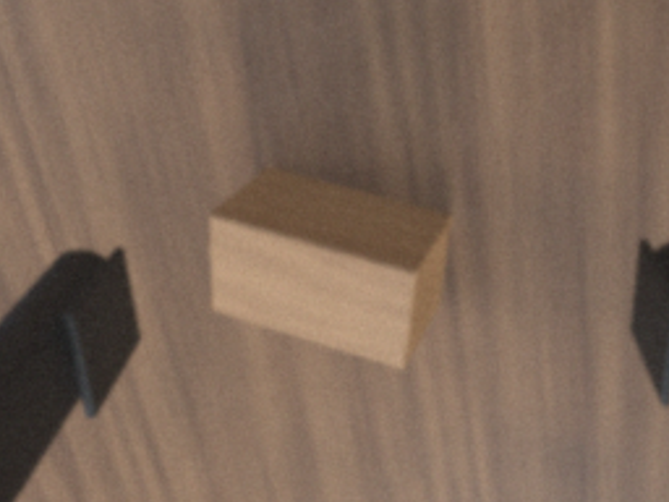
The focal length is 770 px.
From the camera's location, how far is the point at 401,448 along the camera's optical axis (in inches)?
10.56

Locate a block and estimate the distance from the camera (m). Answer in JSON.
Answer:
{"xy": [330, 265], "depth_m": 0.200}

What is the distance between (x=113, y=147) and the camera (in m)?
0.255

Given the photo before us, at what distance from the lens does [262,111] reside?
224 millimetres

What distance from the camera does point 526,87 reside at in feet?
0.614

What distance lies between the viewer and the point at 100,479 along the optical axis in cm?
34.8

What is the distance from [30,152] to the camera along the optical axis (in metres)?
0.271

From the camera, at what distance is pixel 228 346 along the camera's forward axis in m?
0.278

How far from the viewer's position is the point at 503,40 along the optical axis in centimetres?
18.4

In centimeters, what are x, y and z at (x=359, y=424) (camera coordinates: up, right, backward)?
(-5.8, 0.9, -27.1)
